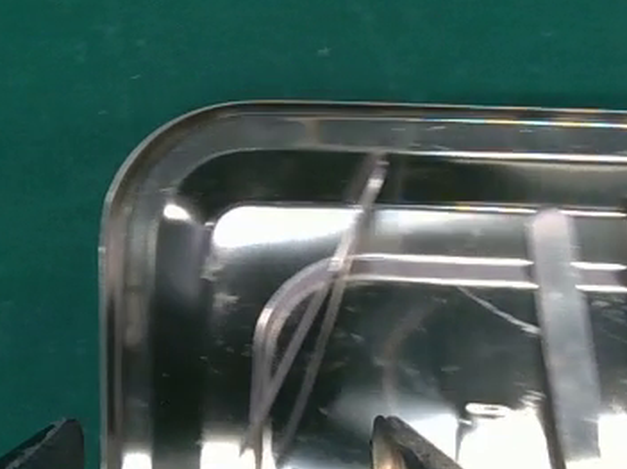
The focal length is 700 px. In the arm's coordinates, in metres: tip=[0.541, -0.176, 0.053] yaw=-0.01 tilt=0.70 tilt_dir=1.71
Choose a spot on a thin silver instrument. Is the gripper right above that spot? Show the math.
Thin silver instrument: pixel (290, 357)
Where the gripper would land: (247, 391)
Error right in the image ≈ 0.010 m
Error up in the image ≈ 0.009 m
Image right, in the arm's axes = (cos(yaw), sin(yaw)) = (cos(-0.01), sin(-0.01)) = (1.000, -0.010)
Image up, in the arm's axes = (-sin(yaw), cos(yaw)) = (0.010, 1.000)
Move = error right × image right + error up × image up = 0.010 × (1.000, -0.010) + 0.009 × (0.010, 1.000) = (0.010, 0.009) m
Goal = tip + move = (0.541, -0.176) + (0.010, 0.009) = (0.551, -0.167) m
Distance to move = √(0.010² + 0.009²) = 0.013 m
Lined up (within 0.02 m)? 0.013 < 0.02, so yes
